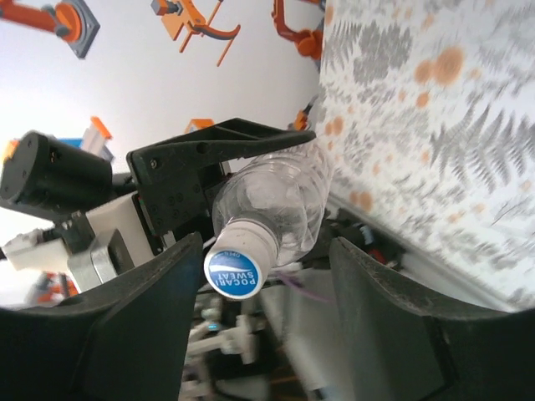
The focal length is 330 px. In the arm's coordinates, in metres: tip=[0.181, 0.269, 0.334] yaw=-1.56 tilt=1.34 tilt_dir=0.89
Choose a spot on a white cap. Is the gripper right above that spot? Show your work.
White cap: pixel (235, 269)
Going straight down, the gripper lands at: (265, 241)
Offset right in the image ≈ 0.001 m
Offset up in the image ≈ -0.012 m
Image right, in the arm's axes = (cos(yaw), sin(yaw)) = (cos(-1.56), sin(-1.56)) = (0.011, -1.000)
Image up, in the arm's axes = (-sin(yaw), cos(yaw)) = (1.000, 0.011)
Move = offset right × image right + offset up × image up = 0.001 × (0.011, -1.000) + (-0.012) × (1.000, 0.011) = (-0.012, -0.001) m
Target = tip + move = (0.181, 0.269) + (-0.012, -0.001) = (0.169, 0.268) m
Length of the move = √((-0.012)² + (-0.001)²) = 0.012 m
Lined up (within 0.02 m)? 0.012 < 0.02, so yes
